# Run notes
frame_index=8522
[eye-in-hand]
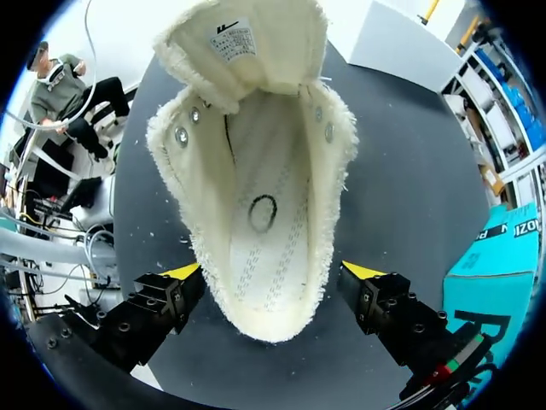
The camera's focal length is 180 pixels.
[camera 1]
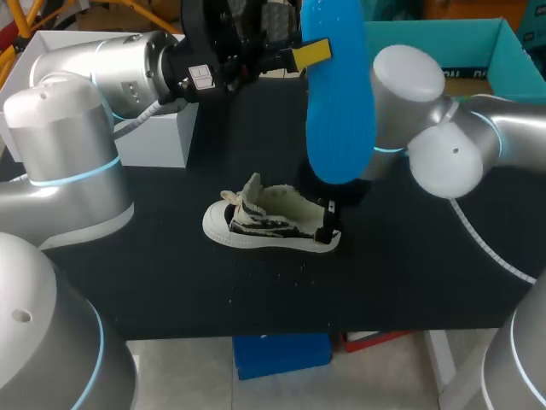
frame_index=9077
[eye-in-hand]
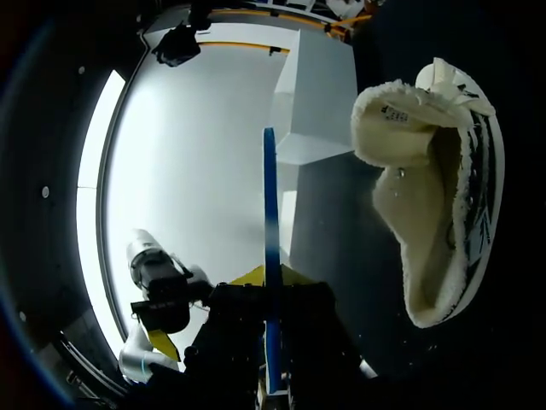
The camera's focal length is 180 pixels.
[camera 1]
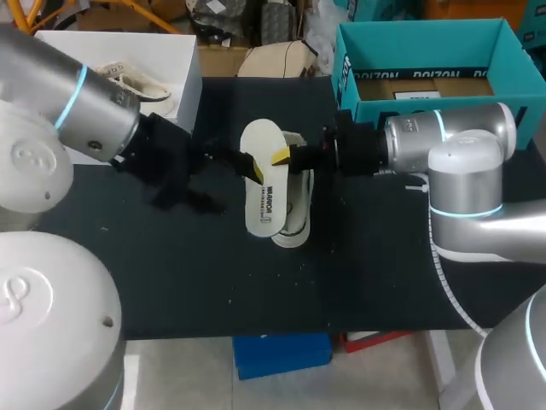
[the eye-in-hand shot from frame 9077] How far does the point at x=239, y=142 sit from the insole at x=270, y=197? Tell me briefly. About 151.9 cm, straight-line.
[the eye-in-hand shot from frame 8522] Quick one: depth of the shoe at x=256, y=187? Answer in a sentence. Its depth is about 15.1 cm.
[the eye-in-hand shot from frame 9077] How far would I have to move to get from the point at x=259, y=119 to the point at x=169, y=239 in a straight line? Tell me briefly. Roughly 138.1 cm in a straight line.
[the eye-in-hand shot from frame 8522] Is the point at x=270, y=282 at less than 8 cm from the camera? No.
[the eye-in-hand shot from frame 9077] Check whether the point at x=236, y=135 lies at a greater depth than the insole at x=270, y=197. Yes.
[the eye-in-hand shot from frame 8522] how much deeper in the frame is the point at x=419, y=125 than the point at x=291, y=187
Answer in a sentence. The point at x=419, y=125 sits 4.6 cm further back.
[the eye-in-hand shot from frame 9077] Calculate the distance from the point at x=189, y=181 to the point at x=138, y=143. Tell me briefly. Just about 71.2 cm.
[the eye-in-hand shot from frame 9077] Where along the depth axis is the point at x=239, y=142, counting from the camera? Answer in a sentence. The point at x=239, y=142 sits about 149.5 cm away.
